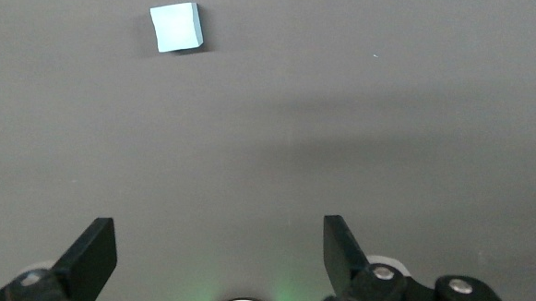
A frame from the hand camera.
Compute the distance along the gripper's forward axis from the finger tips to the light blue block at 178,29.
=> I'd say 345 mm.
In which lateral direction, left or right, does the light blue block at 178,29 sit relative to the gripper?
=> My answer: left.
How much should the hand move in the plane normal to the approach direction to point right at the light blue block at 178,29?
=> Move 81 mm left and 137 mm up.
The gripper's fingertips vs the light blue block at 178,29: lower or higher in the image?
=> In the image, the gripper's fingertips appear lower than the light blue block at 178,29.
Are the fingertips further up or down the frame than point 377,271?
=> In the frame, the fingertips appear further up.
